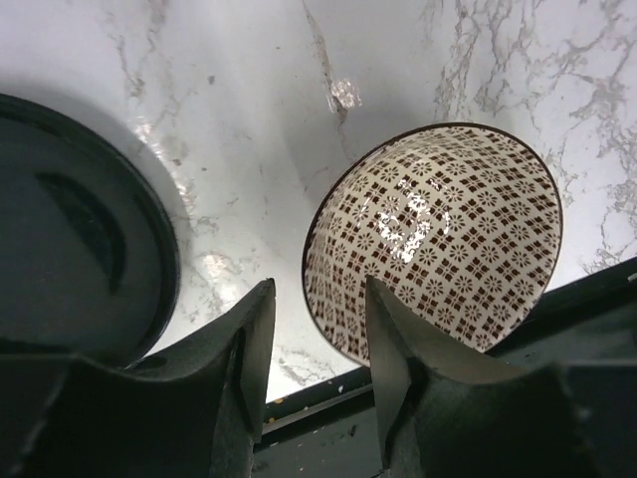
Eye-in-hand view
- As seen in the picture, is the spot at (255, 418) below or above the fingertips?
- Below
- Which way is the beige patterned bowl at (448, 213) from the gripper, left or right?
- Right
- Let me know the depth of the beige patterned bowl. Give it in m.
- Approx. 0.204 metres
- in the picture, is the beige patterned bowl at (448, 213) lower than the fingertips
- No
